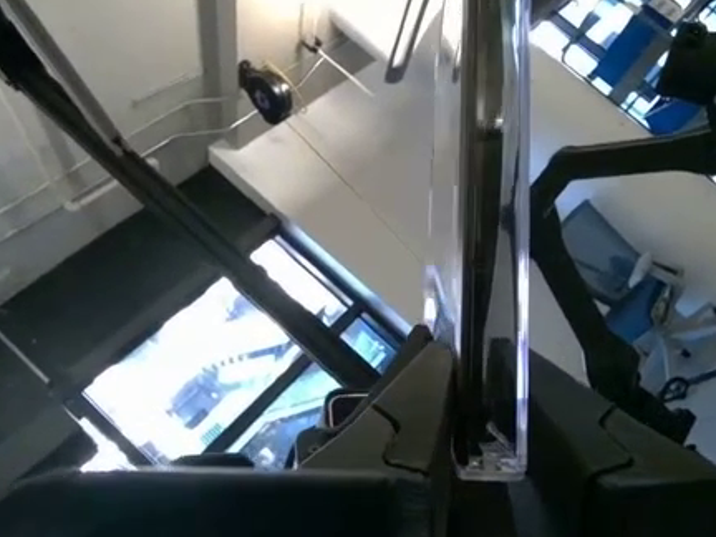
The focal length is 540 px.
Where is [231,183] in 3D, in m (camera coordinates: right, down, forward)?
(-0.816, -0.555, 3.611)

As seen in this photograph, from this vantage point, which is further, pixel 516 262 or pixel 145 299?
pixel 145 299

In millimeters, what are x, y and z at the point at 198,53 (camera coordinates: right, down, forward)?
(-839, -1137, 2949)

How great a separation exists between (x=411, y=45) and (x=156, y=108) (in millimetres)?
1463

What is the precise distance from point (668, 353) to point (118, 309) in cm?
309.9

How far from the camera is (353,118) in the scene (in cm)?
353.9

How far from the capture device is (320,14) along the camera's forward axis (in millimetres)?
3400

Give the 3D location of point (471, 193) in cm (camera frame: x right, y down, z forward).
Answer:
(1.9, -1.3, 8.9)

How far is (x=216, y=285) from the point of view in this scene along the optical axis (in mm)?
3343

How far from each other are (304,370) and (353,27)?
2.128 meters

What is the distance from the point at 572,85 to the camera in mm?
3045

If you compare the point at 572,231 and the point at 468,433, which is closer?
the point at 468,433

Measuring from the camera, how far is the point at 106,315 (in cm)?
322.9

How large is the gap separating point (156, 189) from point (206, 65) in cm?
262.9

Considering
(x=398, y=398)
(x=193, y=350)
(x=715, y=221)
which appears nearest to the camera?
(x=398, y=398)

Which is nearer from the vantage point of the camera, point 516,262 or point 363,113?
point 516,262

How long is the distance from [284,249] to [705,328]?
2.526m

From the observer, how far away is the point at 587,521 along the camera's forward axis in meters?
0.058

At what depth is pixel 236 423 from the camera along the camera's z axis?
3.103m

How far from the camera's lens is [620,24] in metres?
3.151

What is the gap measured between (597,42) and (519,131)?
3669mm

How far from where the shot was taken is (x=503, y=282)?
8.6 cm

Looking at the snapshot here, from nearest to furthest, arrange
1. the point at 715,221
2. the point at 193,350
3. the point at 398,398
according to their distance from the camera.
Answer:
the point at 398,398
the point at 715,221
the point at 193,350
